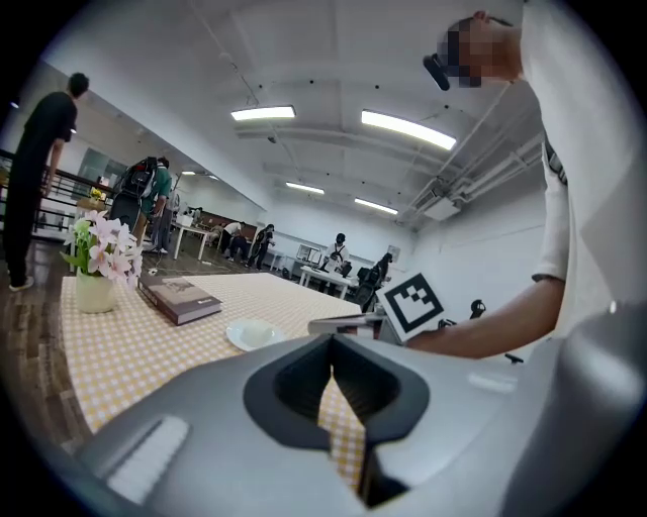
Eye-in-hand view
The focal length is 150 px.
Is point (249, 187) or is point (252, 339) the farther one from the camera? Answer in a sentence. Point (249, 187) is the more distant one.
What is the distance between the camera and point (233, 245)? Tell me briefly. 449cm, roughly.
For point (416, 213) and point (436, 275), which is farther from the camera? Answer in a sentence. My answer is point (416, 213).
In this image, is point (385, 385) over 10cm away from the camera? No.
